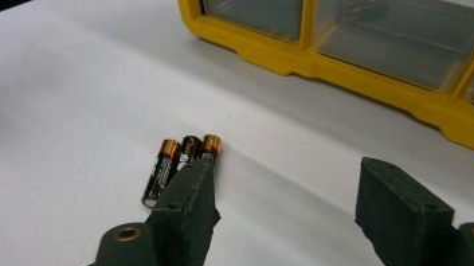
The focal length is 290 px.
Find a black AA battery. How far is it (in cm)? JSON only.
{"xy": [168, 156], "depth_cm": 19.4}
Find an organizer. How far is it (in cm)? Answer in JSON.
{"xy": [441, 57], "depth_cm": 19.2}
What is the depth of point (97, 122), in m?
0.236
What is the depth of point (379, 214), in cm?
8.9
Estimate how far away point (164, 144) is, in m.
0.201
